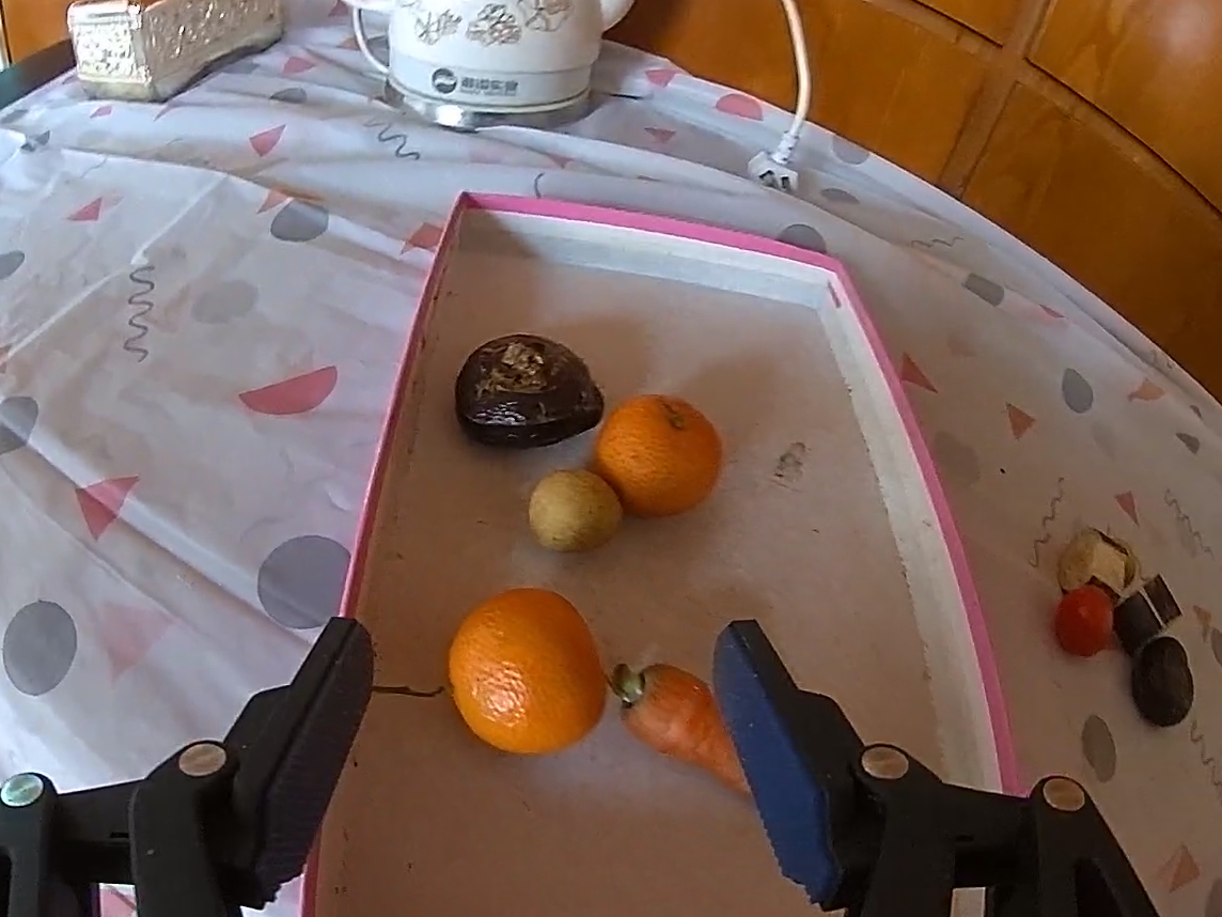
In terms of the image's left and right, which way does the kettle go to reach the tissue box located at (145, 35)?
=> left
Which horizontal direction in the frame leads the tissue box located at (145, 35) to the pink tray located at (596, 889)?
=> right
As seen in the frame, should the tissue box located at (145, 35) be carried up or down to reach the carrot?
=> down
Benchmarked against the small fruit located at (525, 657), is the kettle farther or closer from the viewer's standpoint?
=> farther
